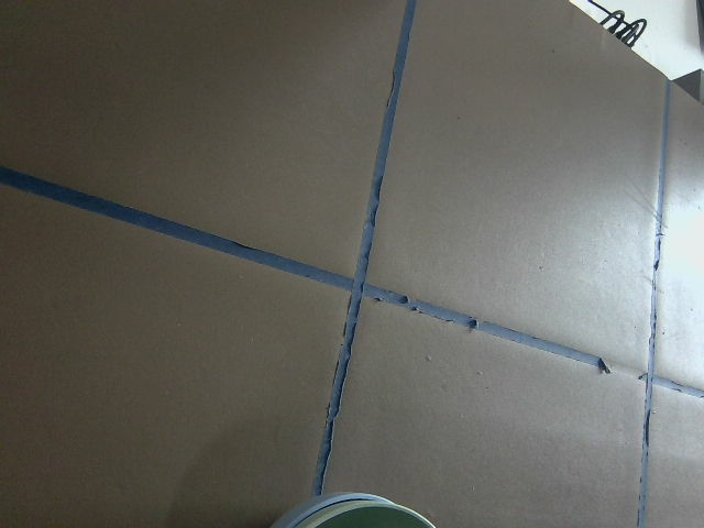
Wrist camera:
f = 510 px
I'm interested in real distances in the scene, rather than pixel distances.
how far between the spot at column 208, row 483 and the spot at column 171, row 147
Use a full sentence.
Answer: The spot at column 171, row 147 lies at a distance from the spot at column 208, row 483 of about 22.7 cm.
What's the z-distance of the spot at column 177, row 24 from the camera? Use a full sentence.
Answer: Looking through the camera, the spot at column 177, row 24 is about 36.3 cm away.
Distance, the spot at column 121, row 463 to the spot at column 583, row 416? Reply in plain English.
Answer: Straight-line distance, the spot at column 121, row 463 to the spot at column 583, row 416: 43.4 cm.
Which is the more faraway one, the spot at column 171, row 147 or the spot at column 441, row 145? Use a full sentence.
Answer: For the spot at column 171, row 147 versus the spot at column 441, row 145, the deeper object is the spot at column 441, row 145.
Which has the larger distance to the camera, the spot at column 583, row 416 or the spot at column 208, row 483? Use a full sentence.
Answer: Of the spot at column 583, row 416 and the spot at column 208, row 483, the more remote from the camera is the spot at column 583, row 416.
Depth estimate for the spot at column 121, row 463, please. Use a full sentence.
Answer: From the lens, the spot at column 121, row 463 is about 31.4 cm away.
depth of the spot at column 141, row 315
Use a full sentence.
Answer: The z-distance from the camera to the spot at column 141, row 315 is 32.9 cm.
